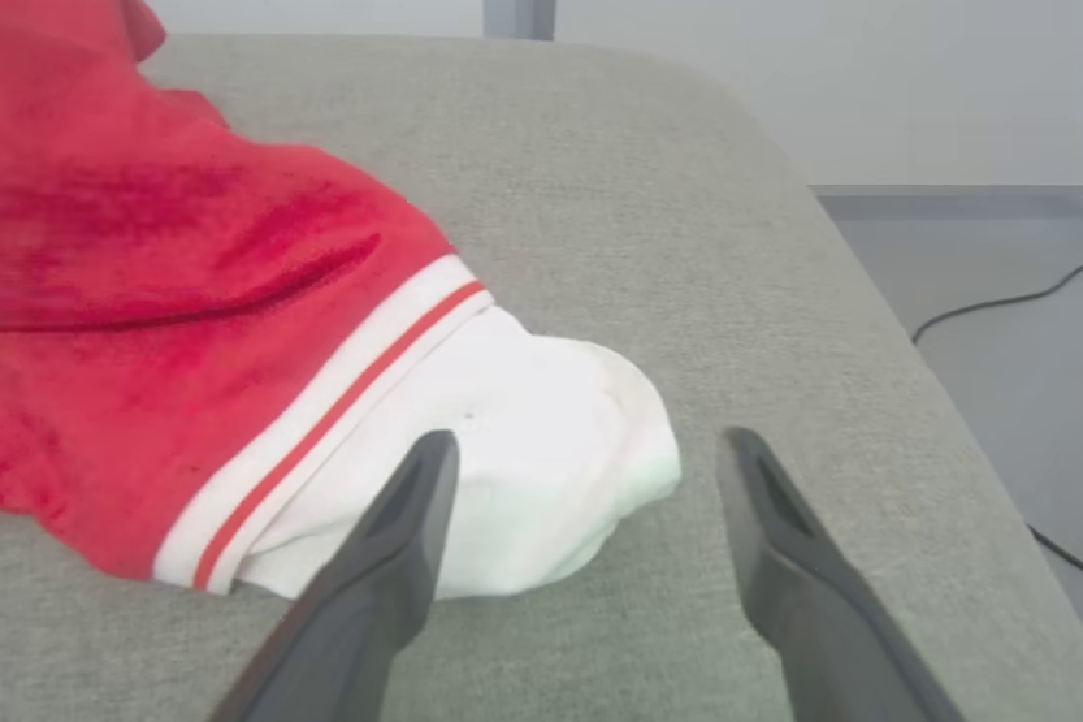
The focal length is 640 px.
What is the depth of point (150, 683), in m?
0.148
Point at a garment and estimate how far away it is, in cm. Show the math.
Location: (66, 234)
Endpoints: (29, 515), (307, 147)
Apparent size = √((307 − 29)² + (515 − 147)²) = 461 px
Physical size ≈ 11.9 cm
Depth = focal length × physical size ÷ apparent size = 640 × 11.9 ÷ 461 = 16.5 cm
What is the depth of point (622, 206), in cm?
28.6
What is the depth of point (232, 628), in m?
0.155
